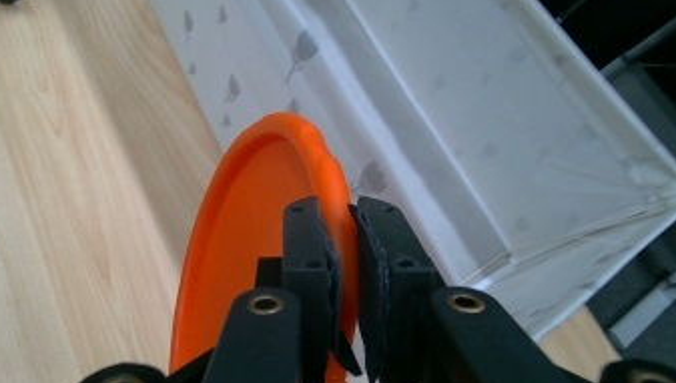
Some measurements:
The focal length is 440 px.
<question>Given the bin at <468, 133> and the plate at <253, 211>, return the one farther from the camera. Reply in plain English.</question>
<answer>Farther: the bin</answer>
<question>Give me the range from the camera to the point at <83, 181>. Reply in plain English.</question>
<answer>Its depth is about 36.2 cm.</answer>
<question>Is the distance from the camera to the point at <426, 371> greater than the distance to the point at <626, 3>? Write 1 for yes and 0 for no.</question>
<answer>0</answer>
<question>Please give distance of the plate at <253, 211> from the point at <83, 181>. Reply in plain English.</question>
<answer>About 24.3 cm apart.</answer>
